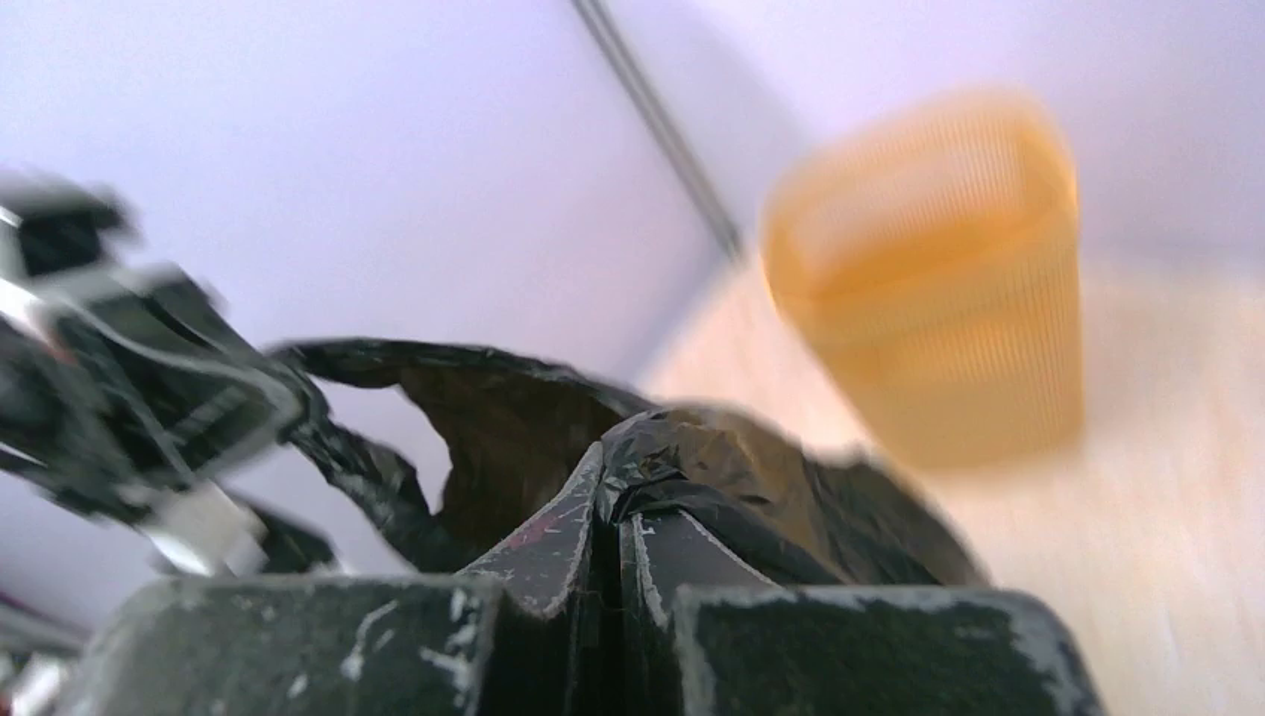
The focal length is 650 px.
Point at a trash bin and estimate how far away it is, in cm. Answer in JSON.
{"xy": [919, 230], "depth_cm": 69.9}
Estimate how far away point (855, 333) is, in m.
0.516
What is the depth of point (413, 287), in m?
0.868
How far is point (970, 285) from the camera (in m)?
0.471
